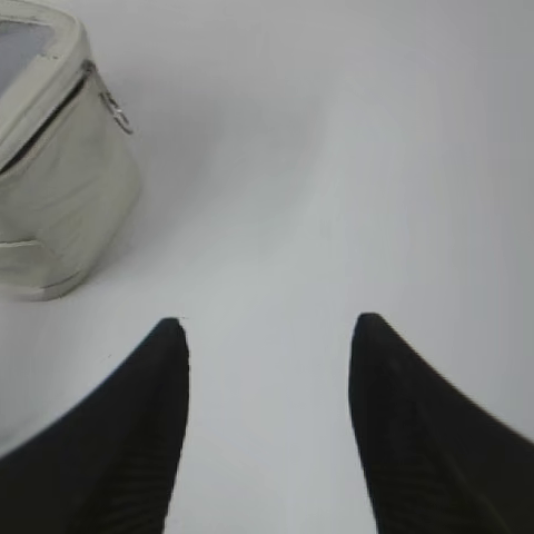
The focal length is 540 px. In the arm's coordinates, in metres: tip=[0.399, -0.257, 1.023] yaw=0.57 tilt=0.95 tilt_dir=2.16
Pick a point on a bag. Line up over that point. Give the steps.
Bag: at (39, 211)
Going straight down, the gripper lands at: (276, 492)
Offset right in the image ≈ -0.130 m
Offset up in the image ≈ 0.136 m
Image right, in the arm's axes = (cos(yaw), sin(yaw)) = (cos(0.57), sin(0.57)) = (0.842, 0.540)
Image up, in the arm's axes = (-sin(yaw), cos(yaw)) = (-0.540, 0.842)
Move = offset right × image right + offset up × image up = -0.130 × (0.842, 0.540) + 0.136 × (-0.540, 0.842) = (-0.183, 0.044) m
Goal = tip + move = (0.399, -0.257) + (-0.183, 0.044) = (0.216, -0.213) m
Length of the move = √((-0.183)² + 0.044²) = 0.188 m
Already lined up (within 0.02 m)? 0.188 ≥ 0.02, so no
